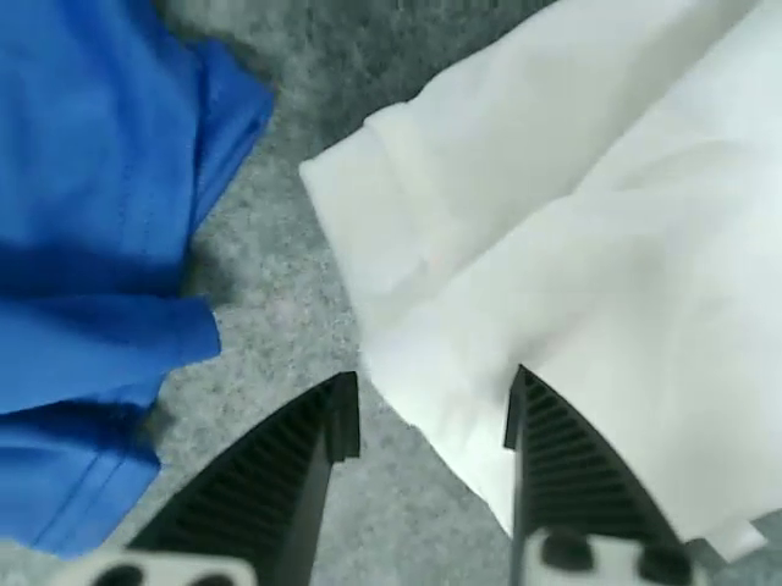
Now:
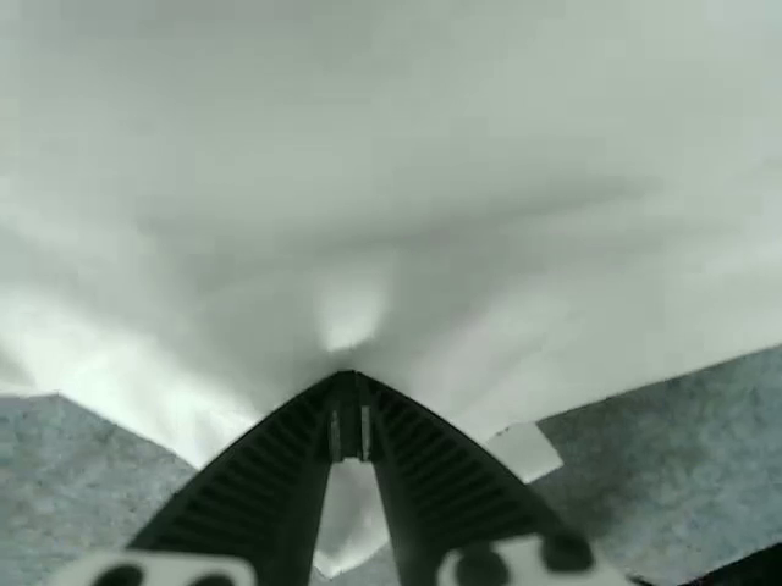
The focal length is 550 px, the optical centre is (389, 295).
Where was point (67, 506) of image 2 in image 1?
hidden
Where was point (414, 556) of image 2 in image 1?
on the gripper
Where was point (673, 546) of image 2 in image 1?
out of view
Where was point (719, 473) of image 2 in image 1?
out of view
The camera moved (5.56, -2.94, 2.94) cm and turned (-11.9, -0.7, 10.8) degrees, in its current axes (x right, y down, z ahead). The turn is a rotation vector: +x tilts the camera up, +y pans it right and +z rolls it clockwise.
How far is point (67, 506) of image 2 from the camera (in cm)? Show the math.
Match in image 1: hidden, so can't triangulate
Estimated depth ≈ 17.4 cm
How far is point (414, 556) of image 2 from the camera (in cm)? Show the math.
Match in image 1: it moves with the camera, so can't triangulate
Estimated depth ≈ 8.4 cm
